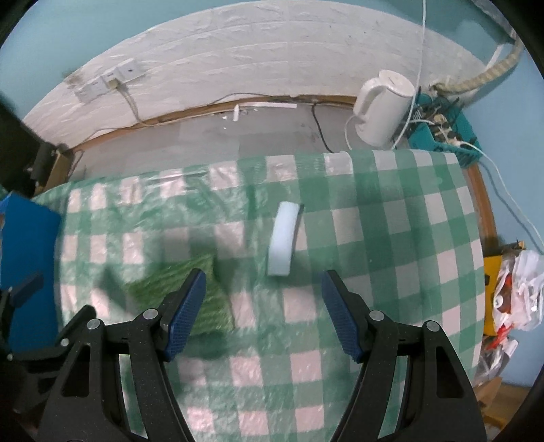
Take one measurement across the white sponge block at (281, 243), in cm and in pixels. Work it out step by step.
True size ≈ 6.9 cm
Edges: (275, 276), (290, 202)
Apparent size = √((290 - 275)² + (276 - 202)²) = 76 px
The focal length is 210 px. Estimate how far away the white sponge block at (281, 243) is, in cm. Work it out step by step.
Distance from the camera = focal length × true size / apparent size = 210 × 6.9 / 76 = 19.1 cm
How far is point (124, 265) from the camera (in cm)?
20.0
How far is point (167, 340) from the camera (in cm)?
6.3
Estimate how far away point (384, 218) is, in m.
0.194
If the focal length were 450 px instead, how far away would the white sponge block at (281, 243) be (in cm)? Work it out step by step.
Distance from the camera = focal length × true size / apparent size = 450 × 6.9 / 76 = 40.9 cm
